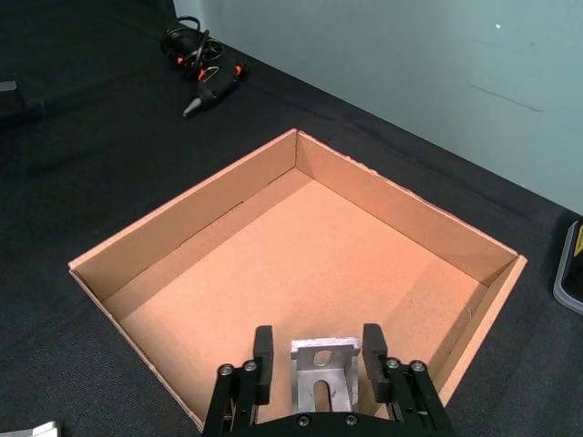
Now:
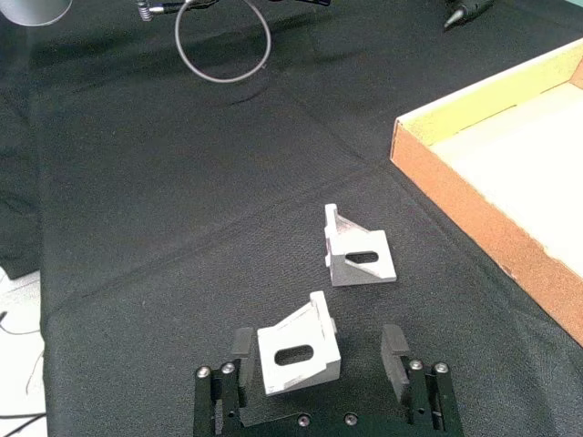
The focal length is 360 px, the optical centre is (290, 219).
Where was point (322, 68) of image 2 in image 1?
[36, 181]
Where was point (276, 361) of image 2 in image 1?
out of view
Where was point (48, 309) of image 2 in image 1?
out of view
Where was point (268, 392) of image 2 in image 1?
out of view
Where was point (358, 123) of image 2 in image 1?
[65, 253]
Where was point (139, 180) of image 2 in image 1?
out of view
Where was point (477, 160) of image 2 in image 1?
[195, 281]
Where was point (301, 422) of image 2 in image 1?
on the gripper
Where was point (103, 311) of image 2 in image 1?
out of view
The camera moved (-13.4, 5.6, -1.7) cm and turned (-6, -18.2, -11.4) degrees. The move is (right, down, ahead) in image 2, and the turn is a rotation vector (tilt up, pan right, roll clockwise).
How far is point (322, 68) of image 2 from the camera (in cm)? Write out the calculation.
In image 1: (36, 181)
Lens distortion: small
Without the rotation = (36, 181) rotated by (6, 18.2, 11.4) degrees = (190, 117)
Shift in x = 190 − 322 = -132 px
Pixels from centre = 190 − 290 = -100 px
Depth = (focal length × move right − pixels from centre × move ahead) ÷ shift = (360 × (-13.4) − (-100) × (-1.7)) ÷ (-132) = (-4824 − 170) ÷ (-132) = -4994 ÷ (-132) = 37.8 cm
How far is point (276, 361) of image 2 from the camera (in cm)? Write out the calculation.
In image 1: out of view, so can't triangulate
Estimated depth ≈ 19.6 cm
